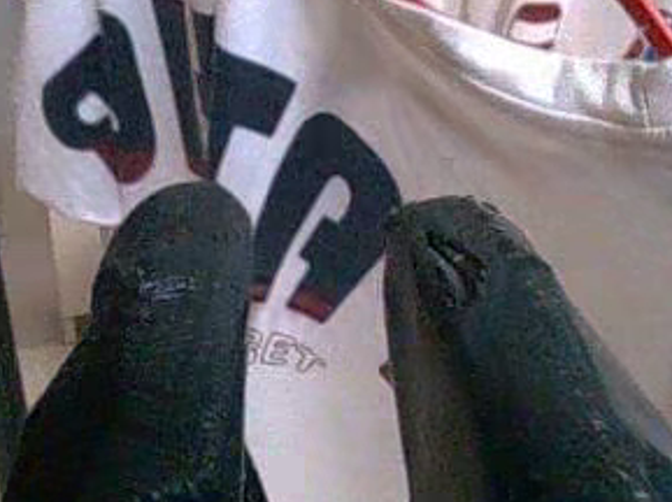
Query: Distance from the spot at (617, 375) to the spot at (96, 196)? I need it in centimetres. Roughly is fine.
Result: 44 centimetres
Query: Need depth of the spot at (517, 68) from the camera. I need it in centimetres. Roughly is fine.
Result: 29 centimetres
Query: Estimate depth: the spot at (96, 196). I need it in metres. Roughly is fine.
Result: 0.48 metres
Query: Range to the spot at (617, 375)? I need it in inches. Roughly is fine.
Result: 3 inches
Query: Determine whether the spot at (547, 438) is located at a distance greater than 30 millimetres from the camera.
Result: Yes
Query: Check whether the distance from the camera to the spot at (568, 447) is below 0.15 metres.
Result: Yes
